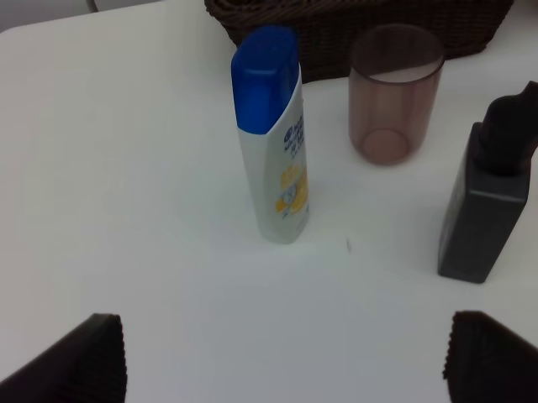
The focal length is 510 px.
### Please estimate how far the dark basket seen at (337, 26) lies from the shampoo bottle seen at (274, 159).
19.1 cm.

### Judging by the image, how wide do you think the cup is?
6.6 cm.

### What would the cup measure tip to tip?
11.7 cm.

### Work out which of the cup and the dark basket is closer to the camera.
The cup.

